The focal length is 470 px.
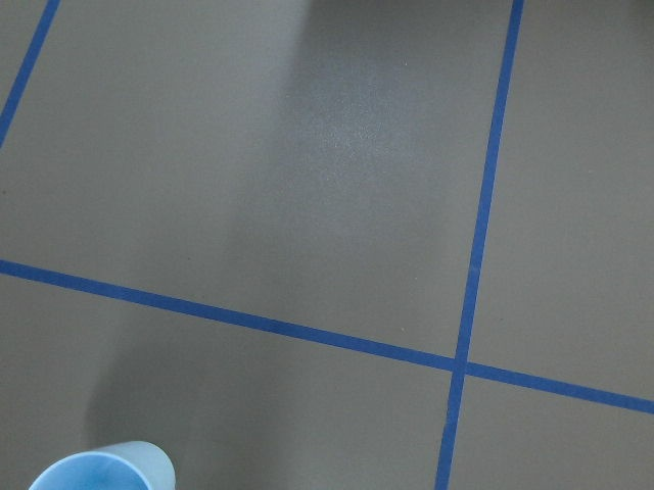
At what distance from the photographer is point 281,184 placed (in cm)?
38.9

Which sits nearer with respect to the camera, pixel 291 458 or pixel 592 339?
pixel 291 458

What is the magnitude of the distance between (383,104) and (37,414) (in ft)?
1.196

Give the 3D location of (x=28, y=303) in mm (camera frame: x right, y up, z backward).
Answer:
(-227, -46, -357)

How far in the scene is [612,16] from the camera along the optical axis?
1.455ft

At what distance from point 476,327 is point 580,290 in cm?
9.5

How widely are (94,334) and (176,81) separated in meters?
0.216

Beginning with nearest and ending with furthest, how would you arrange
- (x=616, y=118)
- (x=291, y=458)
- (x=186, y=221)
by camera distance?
1. (x=291, y=458)
2. (x=186, y=221)
3. (x=616, y=118)

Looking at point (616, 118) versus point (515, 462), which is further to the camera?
point (616, 118)

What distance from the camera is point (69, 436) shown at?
0.342m

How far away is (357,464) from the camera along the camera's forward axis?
35.4 centimetres

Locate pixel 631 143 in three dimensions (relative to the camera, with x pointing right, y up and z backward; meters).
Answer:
(0.271, 0.089, -0.420)

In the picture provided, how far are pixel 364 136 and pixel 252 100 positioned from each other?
0.326 feet

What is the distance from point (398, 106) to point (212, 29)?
175 millimetres

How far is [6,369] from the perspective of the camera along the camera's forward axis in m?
0.347

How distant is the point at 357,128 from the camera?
403 millimetres

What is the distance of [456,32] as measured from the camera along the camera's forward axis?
0.428m

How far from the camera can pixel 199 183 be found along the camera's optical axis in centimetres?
38.4

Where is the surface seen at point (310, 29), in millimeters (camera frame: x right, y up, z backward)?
(-15, 190, -417)

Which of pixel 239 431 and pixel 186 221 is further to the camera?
pixel 186 221

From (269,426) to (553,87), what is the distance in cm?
37.9

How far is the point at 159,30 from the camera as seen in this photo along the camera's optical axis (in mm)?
406

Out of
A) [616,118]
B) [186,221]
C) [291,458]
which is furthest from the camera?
[616,118]
